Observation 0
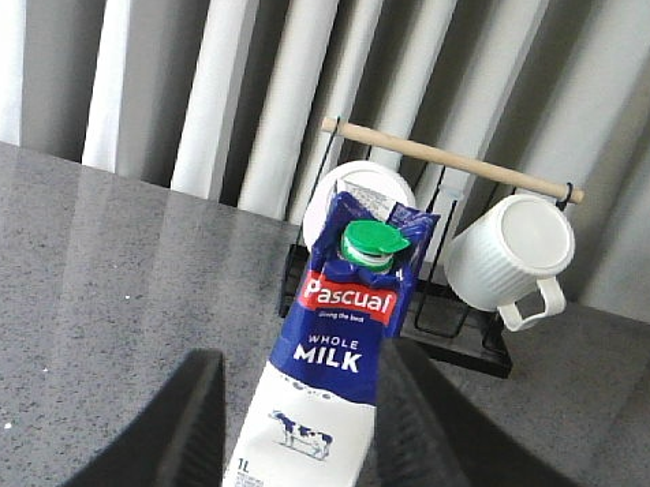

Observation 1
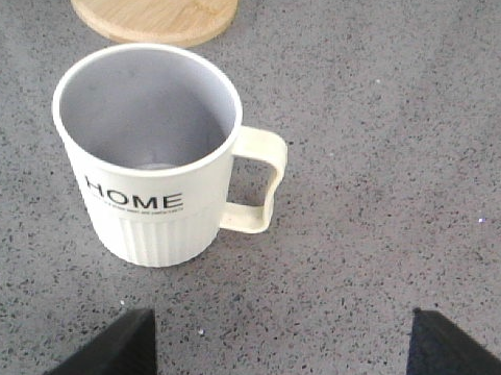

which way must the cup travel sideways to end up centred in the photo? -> right
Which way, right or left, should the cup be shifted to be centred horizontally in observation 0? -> left
